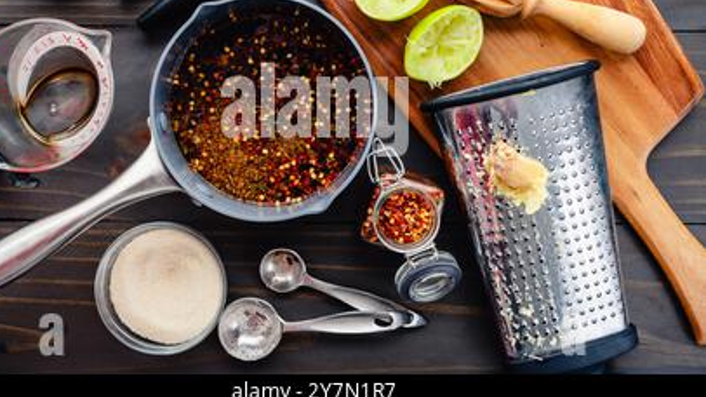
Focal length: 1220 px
**Would the glass jar with chili flakes at (409, 227) go between two walls 3 inches apart?**
yes

**Need to know how long the glass jar with chili flakes at (409, 227) is before moving on. (in inches) A rough figure will do. Leave out the unit.**
5

**Tell me the distance from the viewpoint to the small saucepan at (167, 150). (in inches) A rough figure will do. Leave out the unit.**
32

**Would you mind estimating how wide the measuring spoon set at (287, 277) is, in inches? A rough figure will do. Leave out the unit.**
2

**Tell me the width of the metal box grater at (555, 239) in the real world. (in inches) A rough figure will do. Leave out the unit.**
4

**How far off is the measuring spoon set at (287, 277) from the small saucepan at (167, 150), in inches? A rough figure will do. Leave out the unit.**
5

**how long is the metal box grater at (555, 239)
(in inches) A rough figure will do. Leave out the unit.**
8

